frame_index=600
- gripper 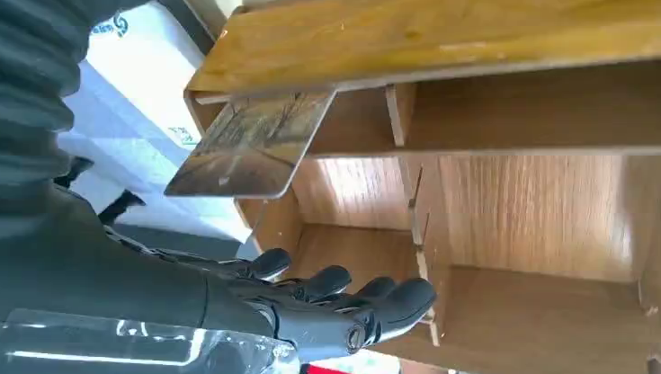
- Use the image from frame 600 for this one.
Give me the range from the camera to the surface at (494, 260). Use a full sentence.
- The distance between the lens and the surface at (494, 260) is 9.1 inches.
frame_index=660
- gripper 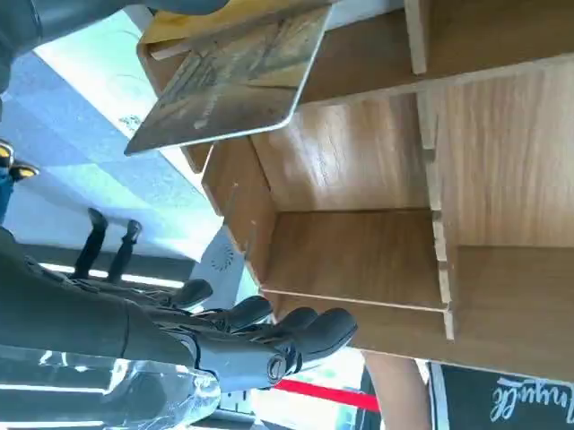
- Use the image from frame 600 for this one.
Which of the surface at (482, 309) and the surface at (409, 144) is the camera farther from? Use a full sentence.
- Checking the surface at (482, 309) against the surface at (409, 144), the farther from the camera turns out to be the surface at (482, 309).
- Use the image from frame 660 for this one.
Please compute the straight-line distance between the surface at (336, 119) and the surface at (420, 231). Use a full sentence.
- The Euclidean distance from the surface at (336, 119) to the surface at (420, 231) measures 2.8 inches.
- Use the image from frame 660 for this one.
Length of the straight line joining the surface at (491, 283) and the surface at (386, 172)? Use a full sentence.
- Measured in 3D, the distance from the surface at (491, 283) to the surface at (386, 172) is 3.0 inches.
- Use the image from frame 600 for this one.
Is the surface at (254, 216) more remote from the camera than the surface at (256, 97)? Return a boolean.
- true
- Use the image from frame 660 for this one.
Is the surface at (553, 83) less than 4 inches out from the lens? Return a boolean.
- false
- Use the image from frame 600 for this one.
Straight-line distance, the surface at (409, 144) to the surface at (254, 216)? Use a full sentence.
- Taking depth into account, the surface at (409, 144) and the surface at (254, 216) are 4.5 inches apart.
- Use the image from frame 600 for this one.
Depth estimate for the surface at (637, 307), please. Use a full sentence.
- The z-distance from the camera to the surface at (637, 307) is 7.7 inches.
